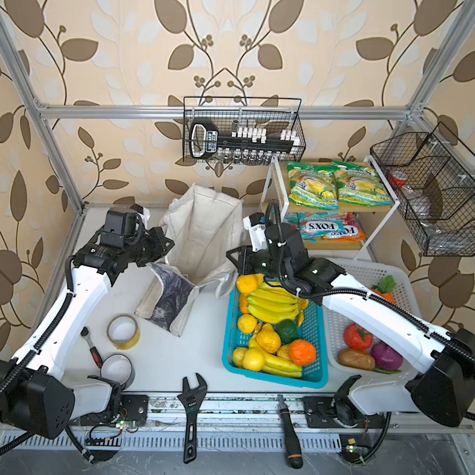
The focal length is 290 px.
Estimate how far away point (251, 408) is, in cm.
76.7
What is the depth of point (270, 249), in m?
0.593
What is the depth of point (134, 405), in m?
0.761
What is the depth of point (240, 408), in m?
0.769
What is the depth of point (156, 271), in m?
0.701
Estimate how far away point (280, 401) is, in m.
0.771
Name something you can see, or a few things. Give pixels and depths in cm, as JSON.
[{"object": "black orange screwdriver", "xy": [294, 448], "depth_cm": 68.7}, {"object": "brown potato", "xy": [353, 358], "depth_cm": 78.7}, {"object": "black adjustable wrench", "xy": [190, 397], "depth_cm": 76.8}, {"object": "black tape roll", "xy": [123, 387], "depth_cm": 79.5}]
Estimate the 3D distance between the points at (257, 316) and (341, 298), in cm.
39.1
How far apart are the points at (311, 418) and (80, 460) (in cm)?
57.6
